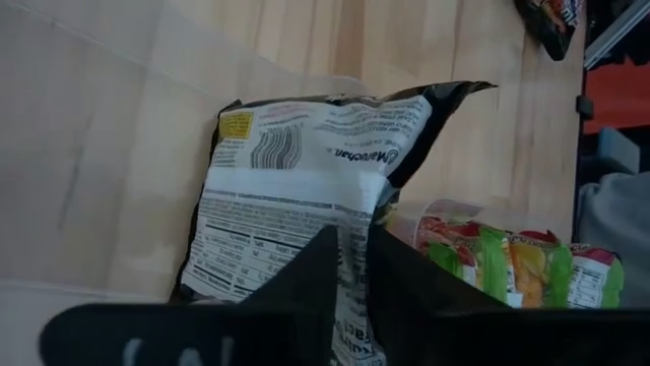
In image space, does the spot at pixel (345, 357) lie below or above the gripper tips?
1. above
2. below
2
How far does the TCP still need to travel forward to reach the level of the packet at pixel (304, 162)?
0.024m.
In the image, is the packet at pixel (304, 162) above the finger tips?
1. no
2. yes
2
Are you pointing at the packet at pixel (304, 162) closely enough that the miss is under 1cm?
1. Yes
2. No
2
